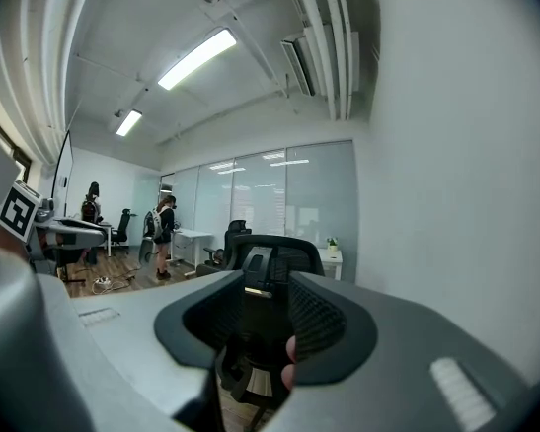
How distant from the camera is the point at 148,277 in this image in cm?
214.0

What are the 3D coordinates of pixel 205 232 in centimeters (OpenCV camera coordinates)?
(-138.9, 36.9, 310.6)

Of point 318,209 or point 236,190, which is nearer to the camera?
point 318,209

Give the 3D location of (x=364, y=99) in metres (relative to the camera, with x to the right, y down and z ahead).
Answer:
(1.503, -1.783, 1.702)

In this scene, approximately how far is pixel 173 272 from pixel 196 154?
2.807 meters

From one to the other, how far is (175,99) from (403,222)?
13.115ft

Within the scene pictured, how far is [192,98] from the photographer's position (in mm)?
2210

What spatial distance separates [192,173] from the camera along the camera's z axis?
3.401 metres

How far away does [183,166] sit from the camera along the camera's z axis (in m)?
3.605

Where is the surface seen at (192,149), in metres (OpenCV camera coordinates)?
(-2.088, -1.752, 3.473)

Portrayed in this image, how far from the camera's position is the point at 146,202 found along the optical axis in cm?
388.4

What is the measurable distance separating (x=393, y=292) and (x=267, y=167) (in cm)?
242.5

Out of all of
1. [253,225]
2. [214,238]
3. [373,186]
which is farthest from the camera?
[214,238]

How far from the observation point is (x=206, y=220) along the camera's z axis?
10.167 feet

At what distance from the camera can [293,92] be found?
2291 millimetres

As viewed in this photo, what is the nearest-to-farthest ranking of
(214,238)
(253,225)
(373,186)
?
(373,186), (253,225), (214,238)

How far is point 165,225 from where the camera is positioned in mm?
2170

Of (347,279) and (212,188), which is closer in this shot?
(347,279)

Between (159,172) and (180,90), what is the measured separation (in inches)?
125.13

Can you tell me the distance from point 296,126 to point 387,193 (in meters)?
1.781

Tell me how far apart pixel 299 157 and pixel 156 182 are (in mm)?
4645

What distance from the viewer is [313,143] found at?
7.097 ft
